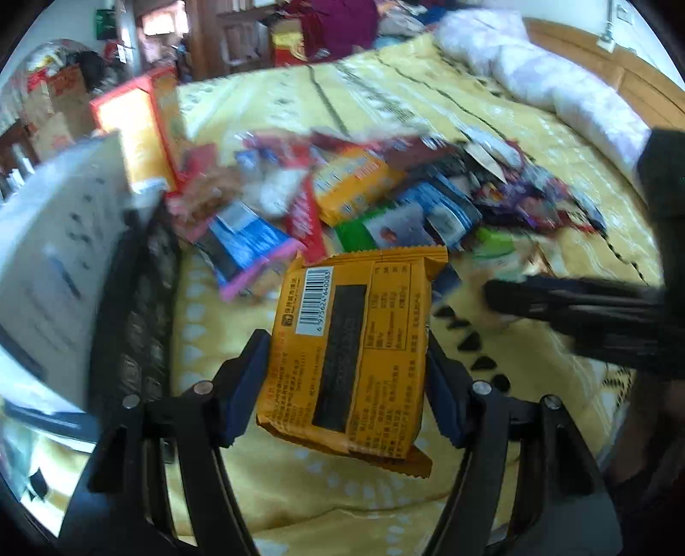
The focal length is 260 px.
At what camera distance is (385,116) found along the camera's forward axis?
16.94 inches

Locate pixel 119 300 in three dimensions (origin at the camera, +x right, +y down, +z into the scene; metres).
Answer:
(-0.115, 0.015, 0.102)

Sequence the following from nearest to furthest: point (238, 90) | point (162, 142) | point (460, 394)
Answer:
point (460, 394) < point (162, 142) < point (238, 90)

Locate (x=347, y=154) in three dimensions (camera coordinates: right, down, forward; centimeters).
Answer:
(1.0, -12.5, 25.8)

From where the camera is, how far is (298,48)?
1105 millimetres

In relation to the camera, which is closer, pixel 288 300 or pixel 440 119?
pixel 288 300

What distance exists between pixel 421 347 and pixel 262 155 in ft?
0.917

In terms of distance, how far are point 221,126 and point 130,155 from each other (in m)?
0.255

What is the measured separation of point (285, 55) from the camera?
1.154 metres

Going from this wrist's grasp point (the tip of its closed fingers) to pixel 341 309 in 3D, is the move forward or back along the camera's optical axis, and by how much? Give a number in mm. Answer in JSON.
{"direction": "back", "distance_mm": 25}

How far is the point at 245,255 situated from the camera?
0.164m

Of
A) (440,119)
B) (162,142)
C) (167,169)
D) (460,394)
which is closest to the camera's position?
(460,394)

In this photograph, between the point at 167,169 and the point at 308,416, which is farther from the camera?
the point at 167,169

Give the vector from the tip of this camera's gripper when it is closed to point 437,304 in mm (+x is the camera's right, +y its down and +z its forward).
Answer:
(72, -11, 50)

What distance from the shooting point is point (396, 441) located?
71mm

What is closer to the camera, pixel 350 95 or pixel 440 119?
pixel 440 119

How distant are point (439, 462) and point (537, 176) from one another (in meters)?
0.329

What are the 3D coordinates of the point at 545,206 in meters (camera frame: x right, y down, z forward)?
(0.247, -0.079, 0.235)

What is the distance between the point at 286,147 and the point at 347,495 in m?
0.325

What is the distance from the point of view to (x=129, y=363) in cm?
9.6

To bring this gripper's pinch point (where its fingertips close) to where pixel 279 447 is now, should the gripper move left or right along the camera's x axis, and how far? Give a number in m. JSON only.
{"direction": "left", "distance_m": 0.031}

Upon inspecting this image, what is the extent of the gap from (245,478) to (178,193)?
278 mm

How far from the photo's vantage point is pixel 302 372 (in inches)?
3.85

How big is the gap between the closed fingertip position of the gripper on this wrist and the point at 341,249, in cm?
10.4

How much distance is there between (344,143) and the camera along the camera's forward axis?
28.2 cm

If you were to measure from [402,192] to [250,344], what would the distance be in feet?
0.594

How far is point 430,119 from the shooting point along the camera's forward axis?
43.1 centimetres
